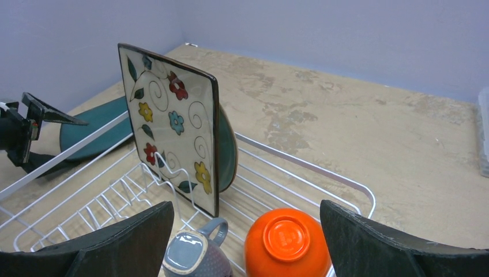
teleop check: sideways distance from claw to the orange bowl at 286,247 in centimetres?
4.2 to the right
teleop check: sideways distance from claw to the large square flower-patterned ceramic plate at 172,97 in centimetres?
9.7 to the left
teleop check: sideways distance from claw to the grey cup at 196,258 in centimetres?
4.8 to the left
How far ahead, along the approach direction, is the large square flower-patterned ceramic plate at 172,97 from the gripper fingers in centimetres? Digits only.
20.3
remaining gripper advance to the orange bowl at 286,247 in centimetres? Digits only.
3.6
